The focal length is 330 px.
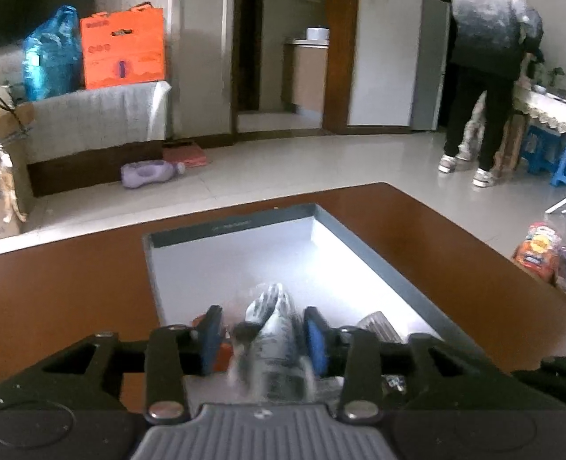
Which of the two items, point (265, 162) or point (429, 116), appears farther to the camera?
point (429, 116)

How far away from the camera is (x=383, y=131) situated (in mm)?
2713

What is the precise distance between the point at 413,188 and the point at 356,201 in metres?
1.45

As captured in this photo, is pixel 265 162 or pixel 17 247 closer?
pixel 17 247

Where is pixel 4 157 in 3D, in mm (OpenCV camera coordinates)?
(-1026, -277, 880)

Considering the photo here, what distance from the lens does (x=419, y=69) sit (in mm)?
2564

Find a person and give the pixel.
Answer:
(484, 51)

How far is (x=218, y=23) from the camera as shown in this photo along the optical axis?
1.71 metres

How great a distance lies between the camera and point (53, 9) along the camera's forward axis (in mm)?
1169

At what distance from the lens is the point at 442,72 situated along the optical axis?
2.70 meters

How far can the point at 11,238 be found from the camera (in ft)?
3.45

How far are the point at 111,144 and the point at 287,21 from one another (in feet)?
8.09

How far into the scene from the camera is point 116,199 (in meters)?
1.38

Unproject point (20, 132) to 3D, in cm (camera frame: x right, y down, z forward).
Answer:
(-107.1, -41.2, 100.0)

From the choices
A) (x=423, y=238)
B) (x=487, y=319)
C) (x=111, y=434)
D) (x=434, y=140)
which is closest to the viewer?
(x=111, y=434)

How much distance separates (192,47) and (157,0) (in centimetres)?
38.8

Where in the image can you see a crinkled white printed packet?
[273,328]

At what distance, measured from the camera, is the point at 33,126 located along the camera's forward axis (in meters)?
1.15

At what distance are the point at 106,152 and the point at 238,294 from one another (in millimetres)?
1533
